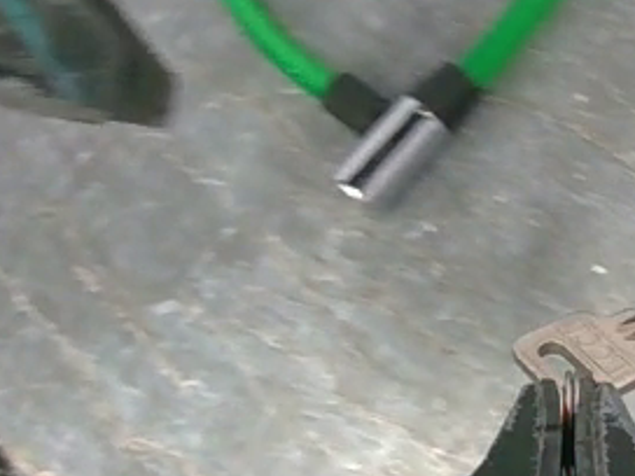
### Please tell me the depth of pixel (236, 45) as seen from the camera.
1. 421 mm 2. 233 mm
1.

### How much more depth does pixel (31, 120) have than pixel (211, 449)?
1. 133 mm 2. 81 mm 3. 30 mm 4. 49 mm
2.

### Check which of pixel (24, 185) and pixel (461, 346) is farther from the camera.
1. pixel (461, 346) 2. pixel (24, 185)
2.

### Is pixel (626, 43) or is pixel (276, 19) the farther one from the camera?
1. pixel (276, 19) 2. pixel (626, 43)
1.

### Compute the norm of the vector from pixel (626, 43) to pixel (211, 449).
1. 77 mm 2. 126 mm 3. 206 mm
3.

